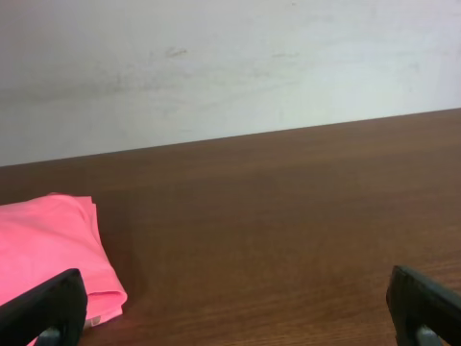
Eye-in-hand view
Estimate the straight-line distance from the gripper tips to the cloth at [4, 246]. [cm] Round it. -> 28 cm
